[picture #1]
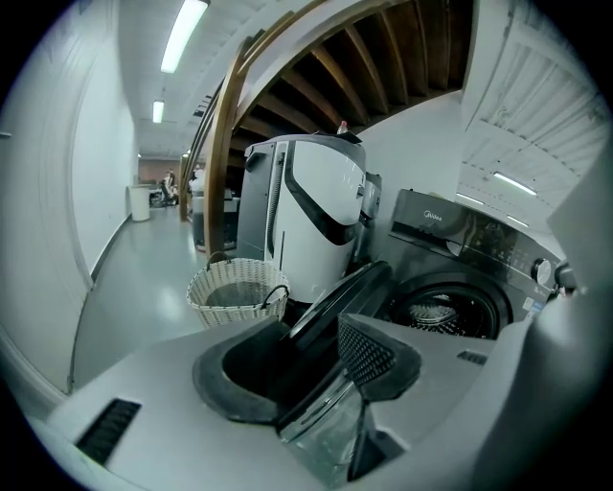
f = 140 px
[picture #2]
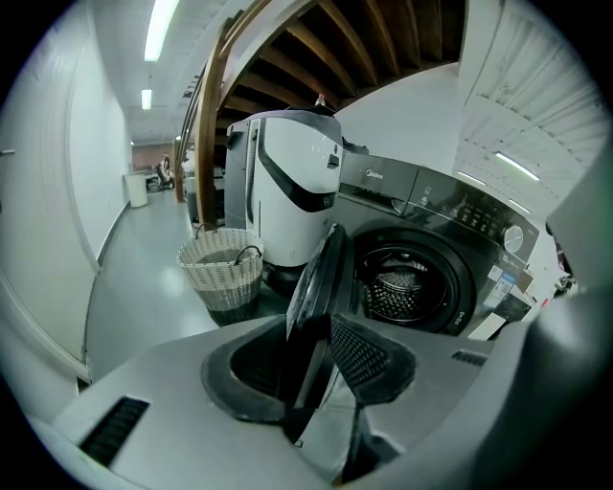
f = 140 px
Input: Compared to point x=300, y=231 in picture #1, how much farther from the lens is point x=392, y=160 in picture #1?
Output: 75.5 cm
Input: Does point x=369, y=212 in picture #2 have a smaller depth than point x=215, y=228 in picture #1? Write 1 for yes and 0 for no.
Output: 1
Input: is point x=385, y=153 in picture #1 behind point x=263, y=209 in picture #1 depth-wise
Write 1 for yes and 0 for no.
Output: 1
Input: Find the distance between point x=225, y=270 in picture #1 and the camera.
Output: 68.1 cm
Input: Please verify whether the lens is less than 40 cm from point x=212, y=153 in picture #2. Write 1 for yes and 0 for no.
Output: 0
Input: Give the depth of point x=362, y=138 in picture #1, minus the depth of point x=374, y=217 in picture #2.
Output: 112.4 cm
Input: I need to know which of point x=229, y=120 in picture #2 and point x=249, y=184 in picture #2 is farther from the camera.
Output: Point x=229, y=120 in picture #2
